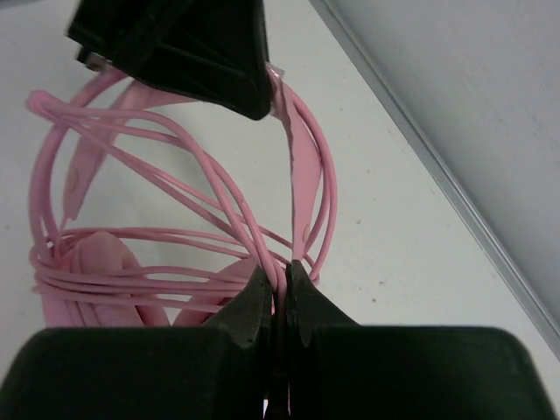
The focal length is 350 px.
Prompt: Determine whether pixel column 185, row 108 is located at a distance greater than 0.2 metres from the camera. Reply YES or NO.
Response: YES

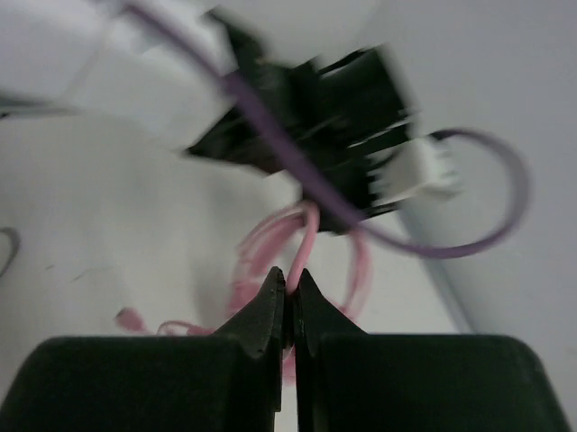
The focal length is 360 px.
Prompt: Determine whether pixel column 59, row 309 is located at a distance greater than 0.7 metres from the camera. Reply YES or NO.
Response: NO

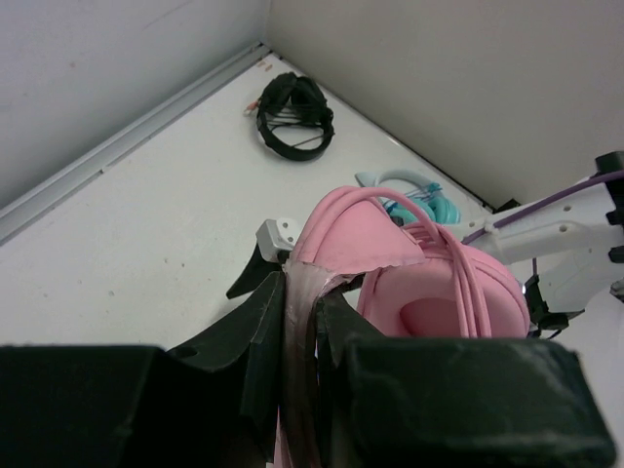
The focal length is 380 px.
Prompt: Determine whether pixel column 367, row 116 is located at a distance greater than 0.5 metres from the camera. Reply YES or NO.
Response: YES

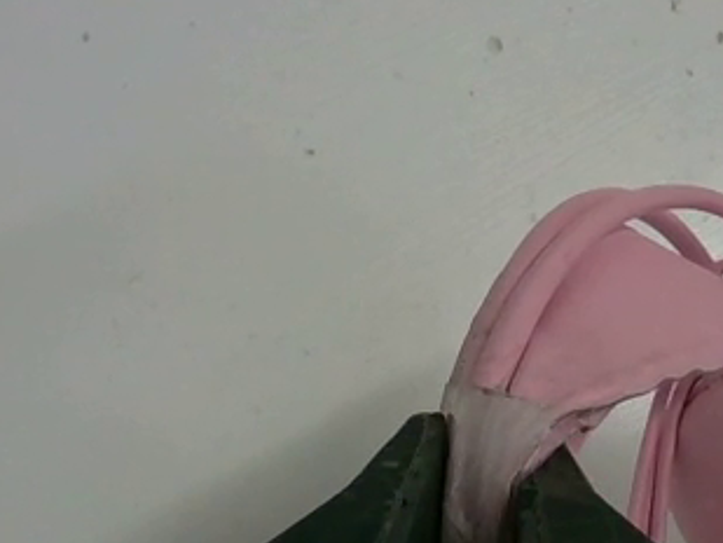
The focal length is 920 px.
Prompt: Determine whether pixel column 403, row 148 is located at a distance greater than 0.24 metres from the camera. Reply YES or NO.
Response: YES

